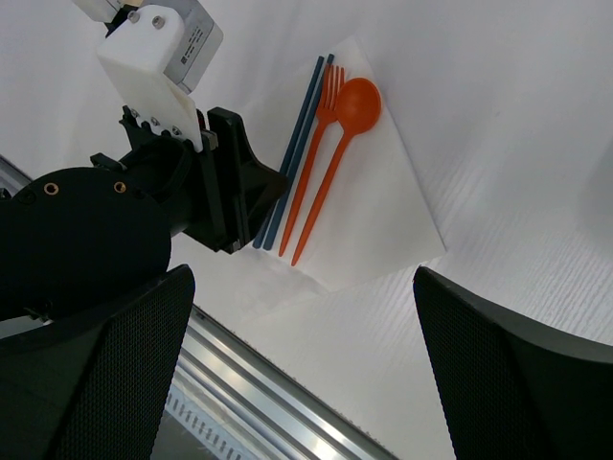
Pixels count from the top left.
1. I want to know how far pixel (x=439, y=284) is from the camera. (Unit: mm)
About 123 millimeters.
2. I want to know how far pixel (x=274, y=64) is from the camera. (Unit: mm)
About 355 millimeters.
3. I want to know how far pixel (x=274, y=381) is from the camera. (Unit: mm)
About 383 millimeters.
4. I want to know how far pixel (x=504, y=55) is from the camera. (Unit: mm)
About 273 millimeters.
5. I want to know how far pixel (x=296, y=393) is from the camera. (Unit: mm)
About 373 millimeters.
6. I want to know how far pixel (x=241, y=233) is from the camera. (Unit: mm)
About 268 millimeters.
